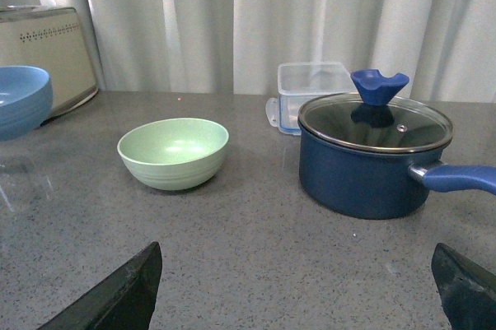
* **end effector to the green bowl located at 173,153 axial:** 0.348 metres
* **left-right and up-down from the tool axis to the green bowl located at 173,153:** left by 0.139 metres / down by 0.136 metres
